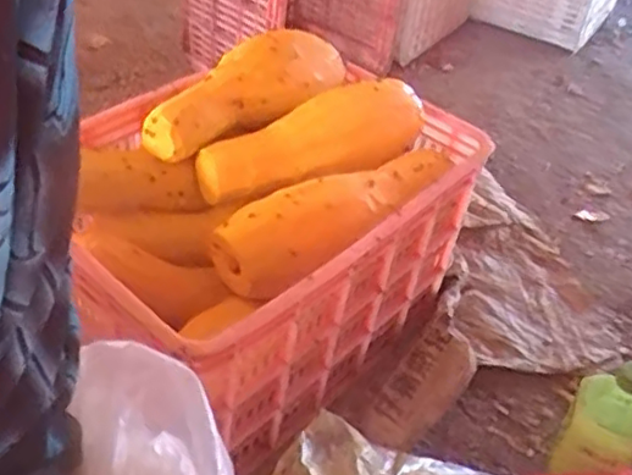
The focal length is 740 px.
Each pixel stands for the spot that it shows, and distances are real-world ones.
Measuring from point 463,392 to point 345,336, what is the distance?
0.555 feet

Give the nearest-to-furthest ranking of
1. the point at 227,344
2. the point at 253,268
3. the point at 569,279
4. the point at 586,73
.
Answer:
the point at 227,344, the point at 253,268, the point at 569,279, the point at 586,73

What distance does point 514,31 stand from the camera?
5.677 feet

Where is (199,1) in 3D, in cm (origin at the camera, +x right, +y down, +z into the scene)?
(-21.6, -43.7, 135.9)

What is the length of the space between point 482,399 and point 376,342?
159 millimetres

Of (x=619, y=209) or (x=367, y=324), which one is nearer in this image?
(x=367, y=324)

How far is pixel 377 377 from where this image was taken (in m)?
0.913

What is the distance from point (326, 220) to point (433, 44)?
0.940 metres

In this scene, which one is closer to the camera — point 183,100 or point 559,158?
point 183,100

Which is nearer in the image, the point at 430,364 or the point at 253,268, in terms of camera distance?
the point at 253,268

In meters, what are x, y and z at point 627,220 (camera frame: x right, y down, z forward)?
(0.525, -0.029, 1.275)

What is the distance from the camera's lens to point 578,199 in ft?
4.275

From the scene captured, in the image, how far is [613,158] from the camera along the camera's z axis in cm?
138.5

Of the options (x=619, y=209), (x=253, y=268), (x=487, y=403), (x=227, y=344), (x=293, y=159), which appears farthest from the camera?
(x=619, y=209)

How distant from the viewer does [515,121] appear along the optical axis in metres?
1.490

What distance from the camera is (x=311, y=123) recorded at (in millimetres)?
860

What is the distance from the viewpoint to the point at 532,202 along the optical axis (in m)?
1.270

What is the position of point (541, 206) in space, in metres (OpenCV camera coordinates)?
(0.376, -0.051, 1.258)

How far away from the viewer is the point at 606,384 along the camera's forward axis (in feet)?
2.562

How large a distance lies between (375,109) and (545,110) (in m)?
0.716

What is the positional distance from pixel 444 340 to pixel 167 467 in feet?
2.065

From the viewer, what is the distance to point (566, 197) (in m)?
1.319

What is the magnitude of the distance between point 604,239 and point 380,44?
0.584 meters
